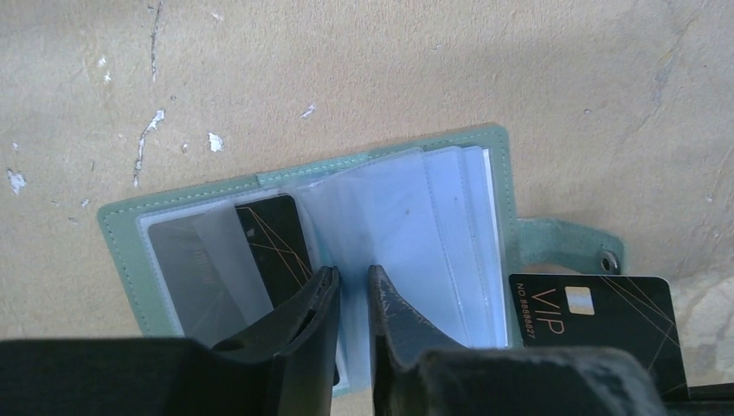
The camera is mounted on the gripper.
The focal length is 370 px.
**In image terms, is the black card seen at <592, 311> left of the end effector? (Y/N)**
N

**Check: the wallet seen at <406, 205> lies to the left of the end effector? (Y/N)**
N

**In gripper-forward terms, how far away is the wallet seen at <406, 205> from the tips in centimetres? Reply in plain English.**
To be level with the wallet seen at <406, 205>, the gripper must still advance 2.0 cm.

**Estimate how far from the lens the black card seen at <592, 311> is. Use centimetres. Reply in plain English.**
In camera coordinates, the black card seen at <592, 311> has a depth of 13.3 cm.

